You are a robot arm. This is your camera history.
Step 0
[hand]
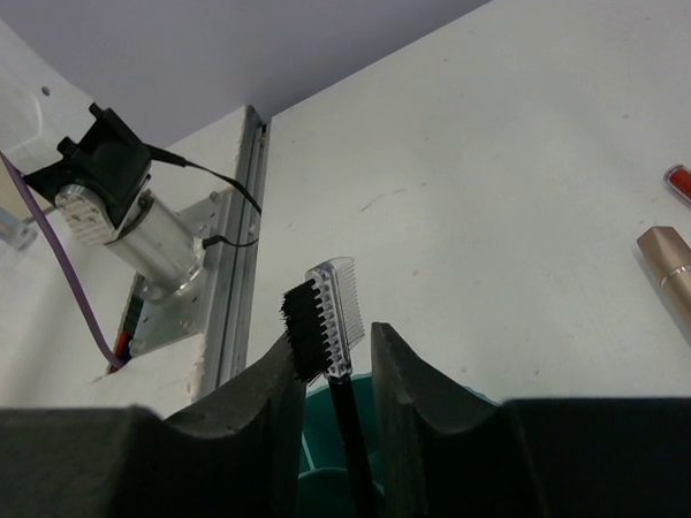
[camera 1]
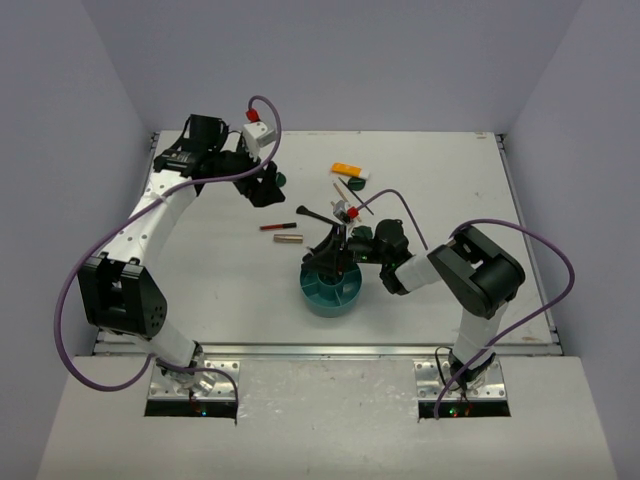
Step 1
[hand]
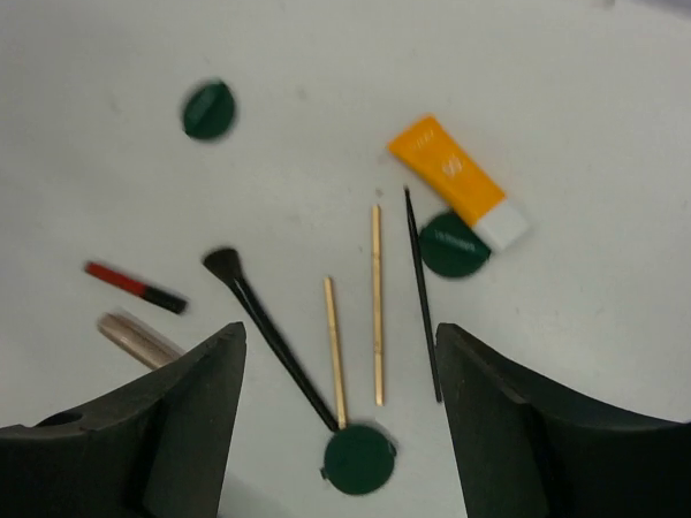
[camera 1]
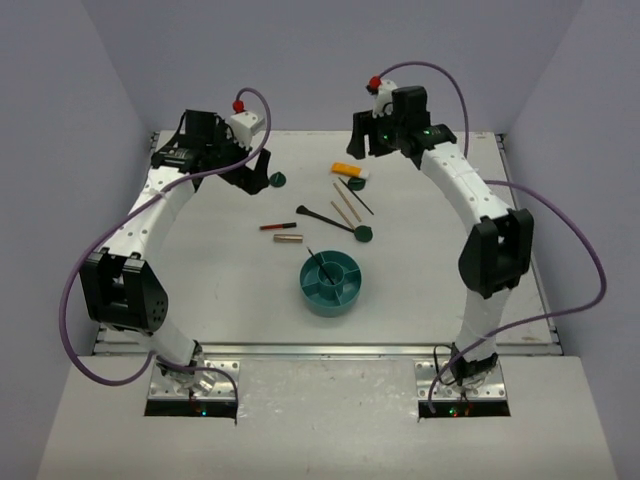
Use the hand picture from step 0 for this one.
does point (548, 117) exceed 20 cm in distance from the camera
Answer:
Yes
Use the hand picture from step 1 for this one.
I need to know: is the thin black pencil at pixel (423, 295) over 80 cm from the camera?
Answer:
No
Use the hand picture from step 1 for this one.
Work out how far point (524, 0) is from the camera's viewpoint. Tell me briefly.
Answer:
The camera is 34.3 cm from point (524, 0).
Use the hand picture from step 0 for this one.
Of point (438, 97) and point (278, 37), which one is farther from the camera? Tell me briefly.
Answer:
Point (278, 37) is the more distant one.
